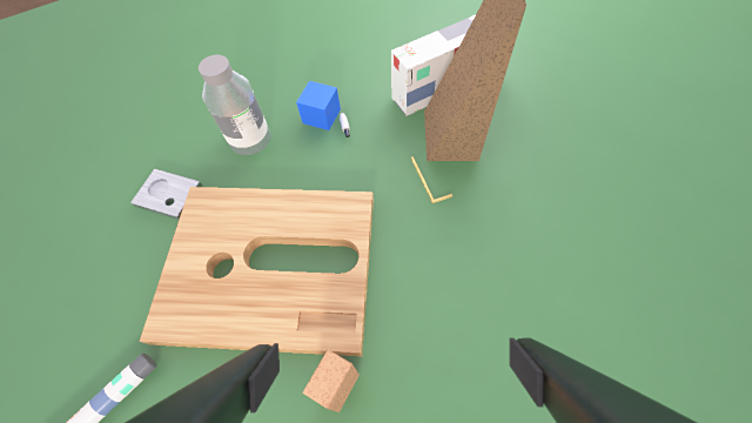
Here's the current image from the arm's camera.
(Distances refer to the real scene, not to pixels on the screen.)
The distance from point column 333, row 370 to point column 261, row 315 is 11 cm.
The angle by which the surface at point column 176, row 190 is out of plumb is 90 degrees.
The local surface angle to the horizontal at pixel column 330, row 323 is 0 degrees.
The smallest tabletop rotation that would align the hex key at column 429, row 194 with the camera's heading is 15 degrees.
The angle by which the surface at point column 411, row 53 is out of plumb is 90 degrees.
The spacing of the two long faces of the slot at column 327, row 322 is 2 cm.
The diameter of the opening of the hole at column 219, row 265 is 3 cm.
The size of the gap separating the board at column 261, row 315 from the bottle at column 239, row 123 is 6 cm.
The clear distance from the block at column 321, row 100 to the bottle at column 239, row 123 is 4 cm.
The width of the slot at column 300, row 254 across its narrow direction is 4 cm.
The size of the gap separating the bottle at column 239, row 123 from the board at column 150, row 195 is 6 cm.
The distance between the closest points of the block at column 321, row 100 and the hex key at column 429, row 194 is 11 cm.
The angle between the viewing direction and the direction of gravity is 29 degrees.
